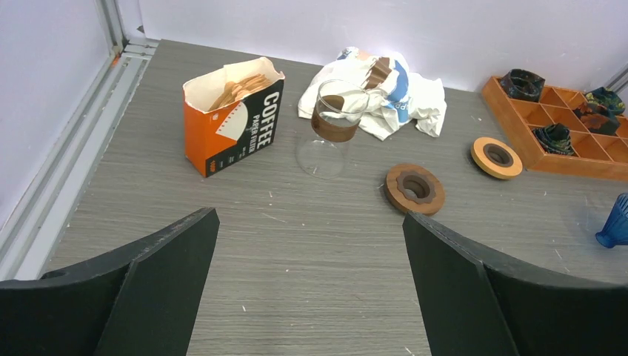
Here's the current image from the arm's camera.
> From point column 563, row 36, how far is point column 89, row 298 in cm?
96.3 cm
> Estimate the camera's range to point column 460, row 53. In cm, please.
73.8 cm
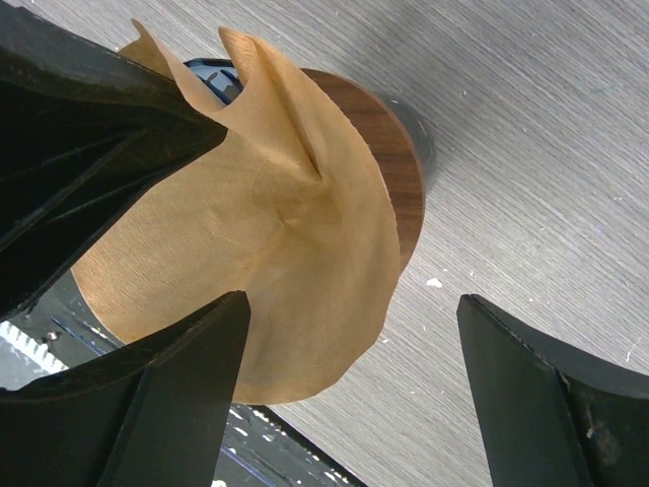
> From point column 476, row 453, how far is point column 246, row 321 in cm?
28.8 cm
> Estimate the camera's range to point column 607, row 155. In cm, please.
25.6 cm
